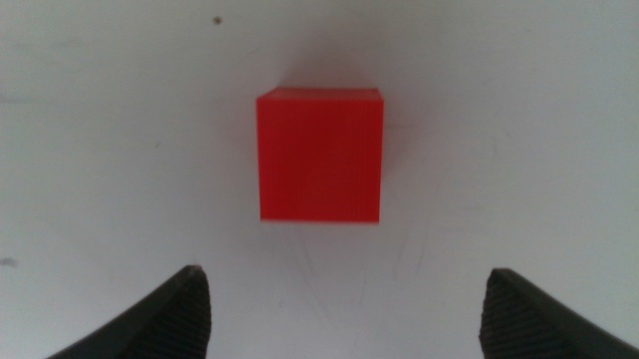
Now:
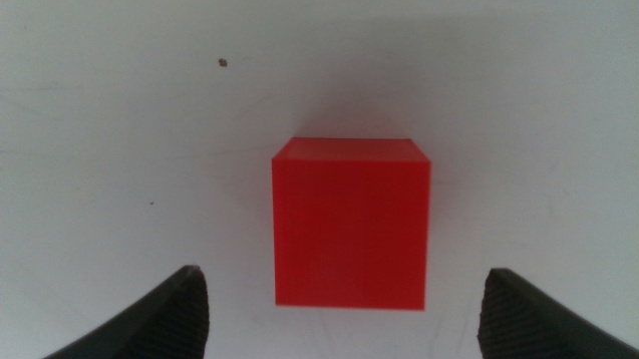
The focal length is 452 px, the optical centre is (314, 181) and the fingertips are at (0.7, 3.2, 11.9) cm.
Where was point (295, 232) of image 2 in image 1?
[274, 160]
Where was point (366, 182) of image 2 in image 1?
[331, 117]
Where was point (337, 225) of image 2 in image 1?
[309, 155]
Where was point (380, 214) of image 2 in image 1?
[342, 144]
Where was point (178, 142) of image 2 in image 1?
[179, 91]
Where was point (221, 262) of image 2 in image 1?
[217, 196]
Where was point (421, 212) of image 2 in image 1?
[374, 142]
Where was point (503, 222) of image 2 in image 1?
[453, 160]
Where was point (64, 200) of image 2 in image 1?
[82, 144]
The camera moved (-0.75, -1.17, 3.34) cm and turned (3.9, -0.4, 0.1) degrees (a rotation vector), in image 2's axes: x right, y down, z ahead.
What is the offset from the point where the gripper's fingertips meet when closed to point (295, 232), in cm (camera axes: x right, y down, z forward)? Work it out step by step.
Match in image 1: (274, 160)
Lens distortion: small
Corrected for the turn = (274, 160) rotated by (-3.9, 0.4, -0.1) degrees = (277, 191)
Parallax in y = 191 − 232 = -41 px
Pixels from centre = 191 − 181 = 10 px
Depth = (focal length × move down − pixels from centre × move ahead) ÷ parallax = (452 × (-1.17) − 10 × 3.34) ÷ (-41) = (-528.84 − 33.4) ÷ (-41) = -562.24 ÷ (-41) = 13.7 cm
Right of the camera = (x − centre x) × depth ÷ focal length = (295 − 314) × 13.7 ÷ 452 = -0.6 cm
Down from the camera = (y − centre y) × depth ÷ focal length = (232 − 181) × 13.7 ÷ 452 = 1.5 cm
Offset = (right, down, depth) − fingertips = (-0.6, 1.5, 13.7) − (0.7, 3.2, 11.9) = (-1.3, -1.7, 1.8) cm
Between the fingers? no
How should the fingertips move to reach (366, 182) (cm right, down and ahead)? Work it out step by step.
Match in image 1: (331, 117)
Lens distortion: small
Corrected for the turn = (331, 117) rotated by (-3.9, 0.4, -0.1) degrees = (334, 148)
Parallax in y = 148 − 182 = -34 px
Pixels from centre = 148 − 181 = -33 px
Depth = (focal length × move down − pixels from centre × move ahead) ÷ parallax = (452 × (-1.17) − (-33) × 3.34) ÷ (-34) = (-528.84 − (-110.22)) ÷ (-34) = -418.62 ÷ (-34) = 12.3 cm
Right of the camera = (x − centre x) × depth ÷ focal length = (366 − 314) × 12.3 ÷ 452 = 1.4 cm
Down from the camera = (y − centre y) × depth ÷ focal length = (182 − 181) × 12.3 ÷ 452 = 0.0 cm
Offset = (right, down, depth) − fingertips = (1.4, 0.0, 12.3) − (0.7, 3.2, 11.9) = (0.7, -3.2, 0.4) cm
Between the fingers? no
